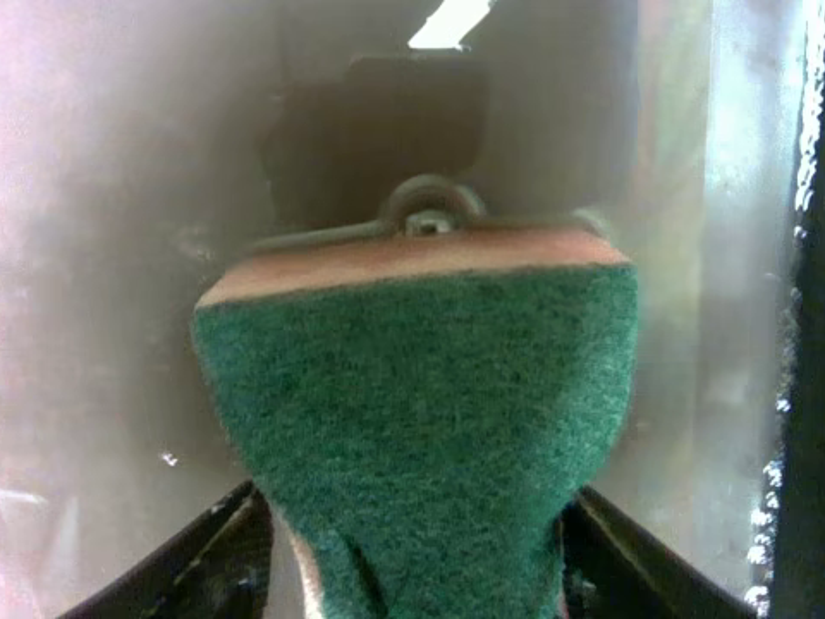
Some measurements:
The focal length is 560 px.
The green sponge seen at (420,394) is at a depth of 6.9 cm.
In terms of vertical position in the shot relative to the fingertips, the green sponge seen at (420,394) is further up.
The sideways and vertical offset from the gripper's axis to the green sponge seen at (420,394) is 0.1 cm right and 3.2 cm up.
